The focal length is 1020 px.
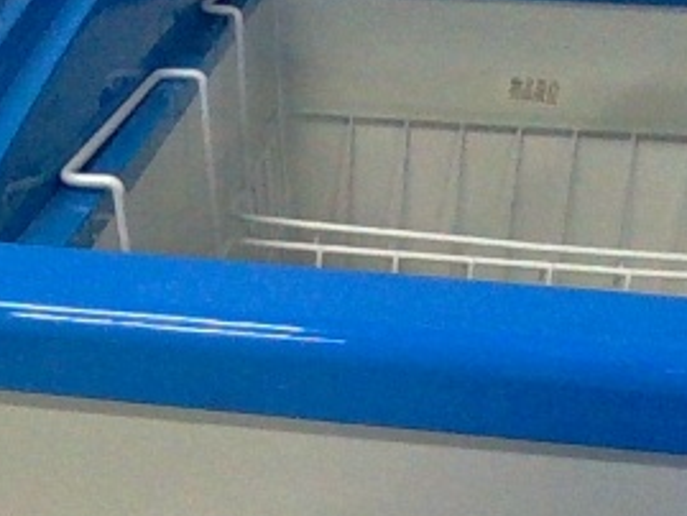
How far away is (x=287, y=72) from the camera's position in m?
0.737

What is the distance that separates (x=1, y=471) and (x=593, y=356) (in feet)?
0.464

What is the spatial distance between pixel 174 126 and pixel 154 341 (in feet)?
0.775

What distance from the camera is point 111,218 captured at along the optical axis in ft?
1.146

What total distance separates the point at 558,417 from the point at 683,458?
0.030 m

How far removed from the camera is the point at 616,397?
0.214 metres

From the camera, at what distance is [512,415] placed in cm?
21.8

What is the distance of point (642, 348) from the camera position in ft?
0.703

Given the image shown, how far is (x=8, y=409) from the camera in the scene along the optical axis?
232 millimetres

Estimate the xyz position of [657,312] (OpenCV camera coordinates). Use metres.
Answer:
(0.067, 0.012, 0.223)

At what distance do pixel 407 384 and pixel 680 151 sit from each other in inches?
22.97

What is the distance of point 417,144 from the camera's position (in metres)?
0.762

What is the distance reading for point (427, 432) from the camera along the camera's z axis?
22.5 centimetres

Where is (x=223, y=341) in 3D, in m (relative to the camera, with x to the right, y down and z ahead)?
(-0.026, 0.018, 0.217)

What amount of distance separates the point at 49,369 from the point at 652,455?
0.134m

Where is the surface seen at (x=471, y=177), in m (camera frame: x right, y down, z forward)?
(0.093, -0.058, 0.770)

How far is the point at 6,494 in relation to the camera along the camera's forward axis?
0.244m
